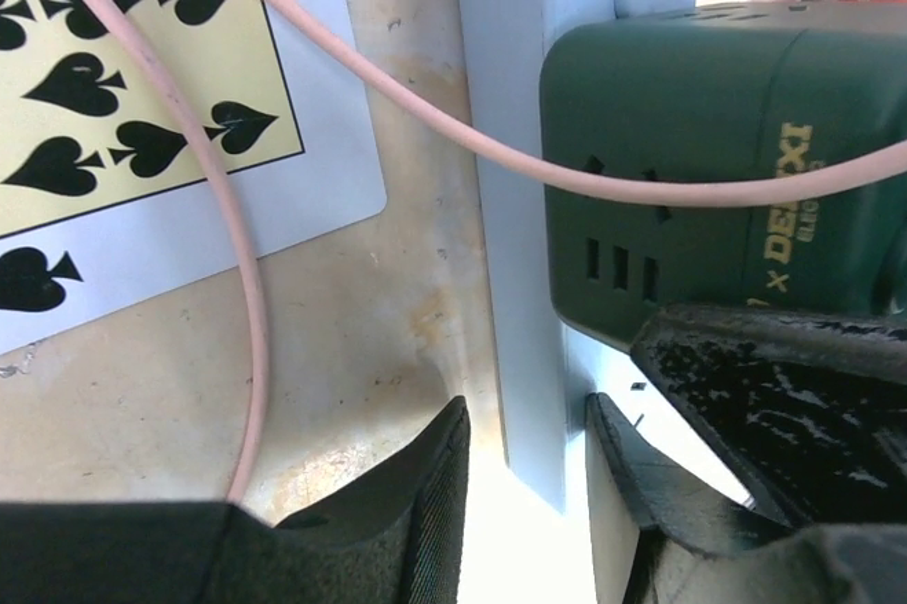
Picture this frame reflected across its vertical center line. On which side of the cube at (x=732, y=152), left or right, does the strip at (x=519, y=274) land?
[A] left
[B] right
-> [B] right
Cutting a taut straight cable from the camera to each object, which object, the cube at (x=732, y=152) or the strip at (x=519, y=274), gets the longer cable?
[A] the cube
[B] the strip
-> [B] the strip
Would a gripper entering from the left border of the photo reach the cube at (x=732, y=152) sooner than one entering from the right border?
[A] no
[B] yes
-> [A] no
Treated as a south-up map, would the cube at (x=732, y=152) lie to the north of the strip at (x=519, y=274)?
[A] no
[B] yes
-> [A] no
